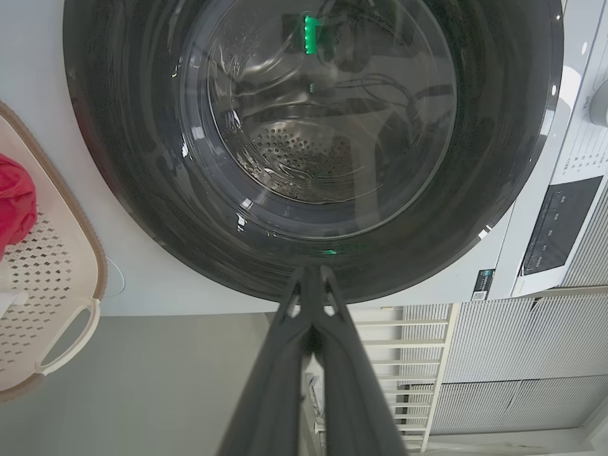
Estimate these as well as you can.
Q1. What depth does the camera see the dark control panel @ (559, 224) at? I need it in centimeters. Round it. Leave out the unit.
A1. 41

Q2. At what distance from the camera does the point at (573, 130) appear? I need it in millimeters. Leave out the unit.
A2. 338

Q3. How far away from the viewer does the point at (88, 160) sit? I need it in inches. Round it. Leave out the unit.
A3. 16

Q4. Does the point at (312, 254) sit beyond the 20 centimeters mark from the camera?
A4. Yes

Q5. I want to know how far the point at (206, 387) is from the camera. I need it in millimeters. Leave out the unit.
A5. 1043

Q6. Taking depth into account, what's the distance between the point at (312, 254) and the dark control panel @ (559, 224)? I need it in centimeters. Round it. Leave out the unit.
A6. 36

